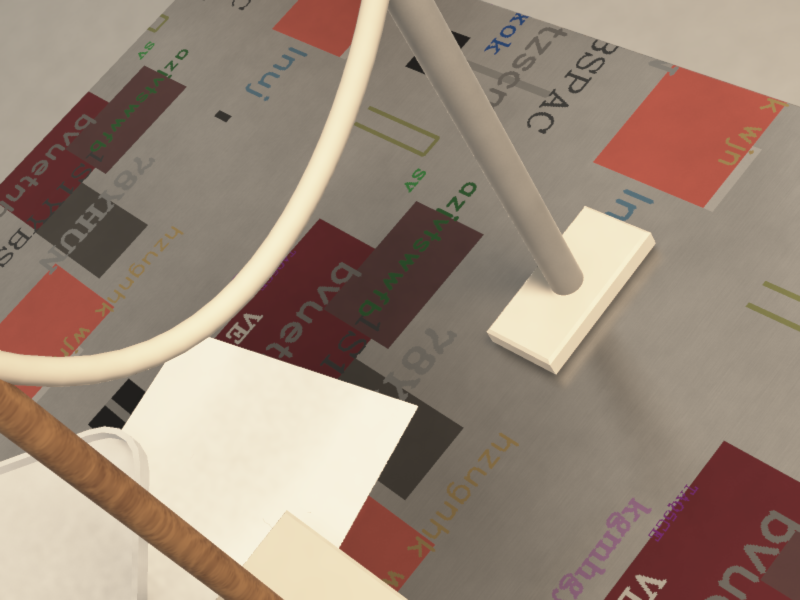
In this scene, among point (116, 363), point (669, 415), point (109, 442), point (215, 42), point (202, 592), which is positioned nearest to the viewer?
point (116, 363)

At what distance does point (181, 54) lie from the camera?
3.629ft

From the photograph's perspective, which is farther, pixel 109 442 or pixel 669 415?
pixel 109 442

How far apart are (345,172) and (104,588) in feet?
1.087

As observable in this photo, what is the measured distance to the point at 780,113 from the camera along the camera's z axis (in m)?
0.806

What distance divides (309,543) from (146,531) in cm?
16.4

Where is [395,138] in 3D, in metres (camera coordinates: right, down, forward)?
(-0.003, -0.116, 0.938)

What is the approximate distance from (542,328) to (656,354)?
68 millimetres

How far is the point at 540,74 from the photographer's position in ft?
2.996

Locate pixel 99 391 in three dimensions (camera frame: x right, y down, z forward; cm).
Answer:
(-21.1, 6.4, 92.1)

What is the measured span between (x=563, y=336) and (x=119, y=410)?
1.065 feet

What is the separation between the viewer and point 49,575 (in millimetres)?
840

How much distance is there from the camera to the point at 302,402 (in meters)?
0.837

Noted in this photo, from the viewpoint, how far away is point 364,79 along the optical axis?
0.601 metres

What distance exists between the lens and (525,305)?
30.95 inches

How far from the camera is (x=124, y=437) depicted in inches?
34.22

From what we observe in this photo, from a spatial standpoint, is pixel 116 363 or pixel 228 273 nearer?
pixel 116 363

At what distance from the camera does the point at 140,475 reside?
0.845 meters

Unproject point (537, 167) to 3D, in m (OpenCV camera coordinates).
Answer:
(0.091, -0.087, 0.866)

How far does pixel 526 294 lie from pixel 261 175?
27.4 centimetres

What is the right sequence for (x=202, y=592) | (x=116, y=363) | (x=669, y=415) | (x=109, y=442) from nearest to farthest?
(x=116, y=363)
(x=669, y=415)
(x=202, y=592)
(x=109, y=442)

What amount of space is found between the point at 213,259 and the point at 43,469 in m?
0.188
